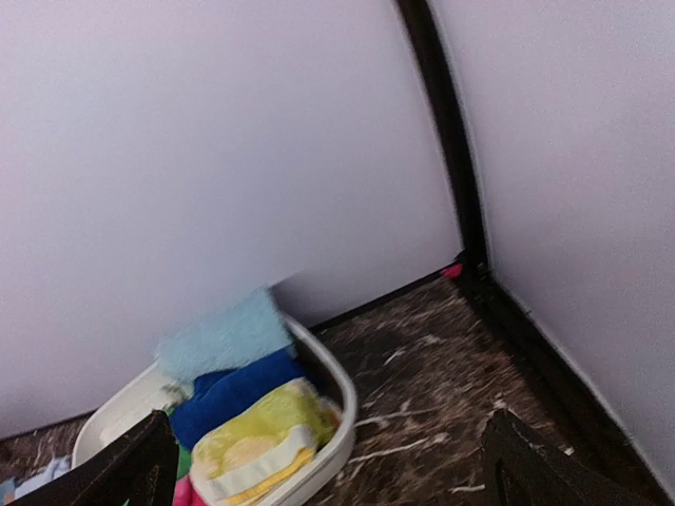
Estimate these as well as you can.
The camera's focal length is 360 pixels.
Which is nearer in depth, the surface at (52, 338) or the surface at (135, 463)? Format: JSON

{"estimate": "surface at (135, 463)"}

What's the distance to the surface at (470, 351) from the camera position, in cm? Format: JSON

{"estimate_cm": 37.7}

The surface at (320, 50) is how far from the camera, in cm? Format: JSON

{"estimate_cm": 35.3}

